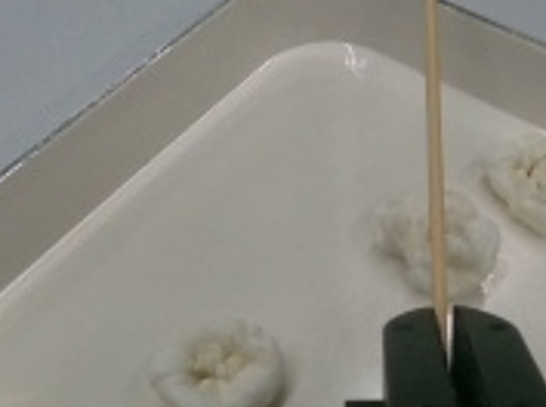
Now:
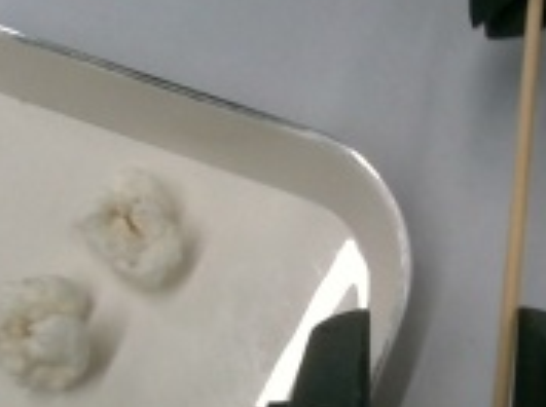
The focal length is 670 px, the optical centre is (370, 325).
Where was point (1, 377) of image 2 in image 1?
[381, 278]
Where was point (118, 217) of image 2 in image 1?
[522, 168]
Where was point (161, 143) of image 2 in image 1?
out of view
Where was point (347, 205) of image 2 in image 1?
out of view
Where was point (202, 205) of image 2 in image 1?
out of view
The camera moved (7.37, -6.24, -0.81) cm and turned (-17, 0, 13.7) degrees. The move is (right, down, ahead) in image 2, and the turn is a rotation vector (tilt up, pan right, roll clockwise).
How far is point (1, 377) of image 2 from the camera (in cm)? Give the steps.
Same point in image 1: (381, 278)
Lens distortion: small
With the camera's turn undone = (381, 278) rotated by (17, 0, -13.7) degrees = (345, 68)
Parallax in x = 345 - 1 = 344 px
Pixels from centre = 345 - 370 = -25 px
Depth = (focal length * move right - pixels from centre * move ahead) / parallax = (670 * 7.37 - (-25) * (-0.81)) / 344 = (4937.9 - 20.25) / 344 = 4917.65 / 344 = 14.3 cm
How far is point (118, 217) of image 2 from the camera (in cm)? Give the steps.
Same point in image 1: (522, 168)
Lens distortion: small
With the camera's turn undone = (522, 168) rotated by (17, 0, -13.7) degrees = (469, -101)
Parallax in x = 469 - 118 = 351 px
Pixels from centre = 469 - 370 = 99 px
Depth = (focal length * move right - pixels from centre * move ahead) / parallax = (670 * 7.37 - 99 * (-0.81)) / 351 = (4937.9 - (-80.19)) / 351 = 5018.09 / 351 = 14.3 cm
